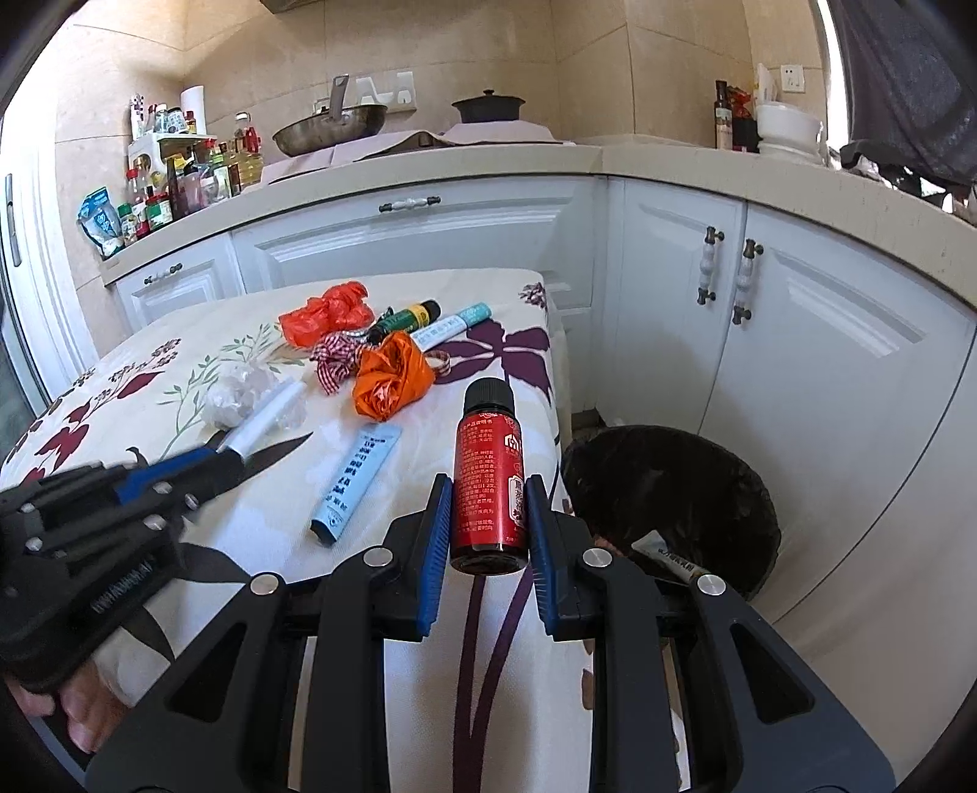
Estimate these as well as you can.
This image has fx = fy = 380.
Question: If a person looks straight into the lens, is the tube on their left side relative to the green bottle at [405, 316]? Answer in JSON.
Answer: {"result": "yes"}

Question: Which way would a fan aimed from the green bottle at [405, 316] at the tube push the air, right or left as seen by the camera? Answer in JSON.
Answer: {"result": "right"}

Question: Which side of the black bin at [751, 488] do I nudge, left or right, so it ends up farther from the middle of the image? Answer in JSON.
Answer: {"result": "left"}

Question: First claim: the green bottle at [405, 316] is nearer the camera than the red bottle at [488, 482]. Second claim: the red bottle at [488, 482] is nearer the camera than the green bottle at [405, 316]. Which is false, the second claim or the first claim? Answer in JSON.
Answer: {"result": "the first claim"}

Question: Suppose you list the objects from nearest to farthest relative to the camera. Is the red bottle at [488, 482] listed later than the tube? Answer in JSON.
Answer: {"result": "no"}

